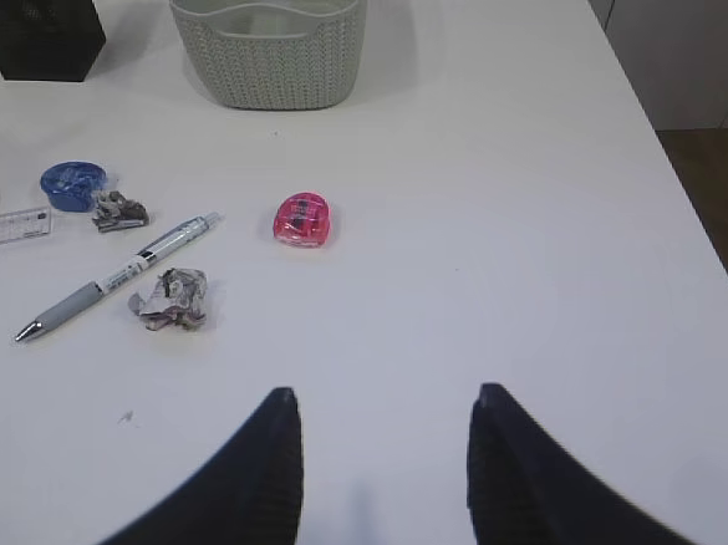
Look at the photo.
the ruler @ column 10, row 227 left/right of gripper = left
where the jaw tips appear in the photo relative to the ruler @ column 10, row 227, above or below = below
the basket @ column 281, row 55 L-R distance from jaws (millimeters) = left: 69
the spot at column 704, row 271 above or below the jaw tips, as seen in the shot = above
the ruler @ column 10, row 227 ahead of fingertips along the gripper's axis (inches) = 12.3
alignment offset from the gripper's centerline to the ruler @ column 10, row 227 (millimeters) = left: 253; down: 74
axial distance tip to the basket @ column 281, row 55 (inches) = 15.9
